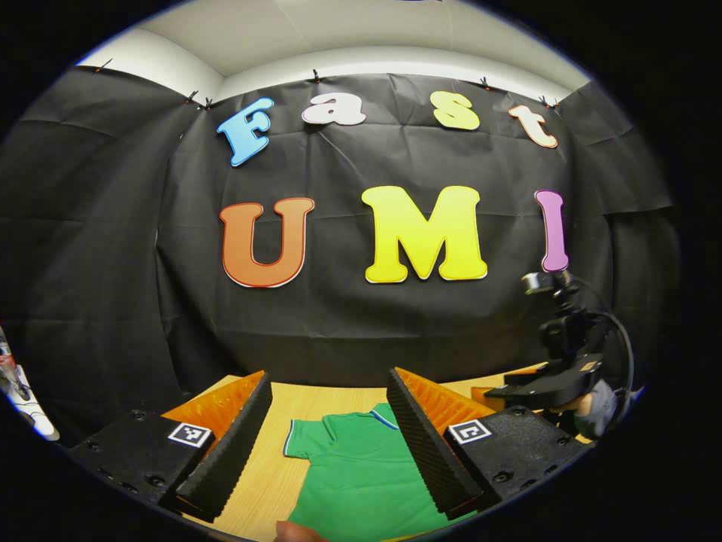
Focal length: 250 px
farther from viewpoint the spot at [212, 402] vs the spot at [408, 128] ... spot at [408, 128]
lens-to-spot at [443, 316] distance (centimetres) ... 59.5
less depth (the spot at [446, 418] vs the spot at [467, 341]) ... spot at [446, 418]
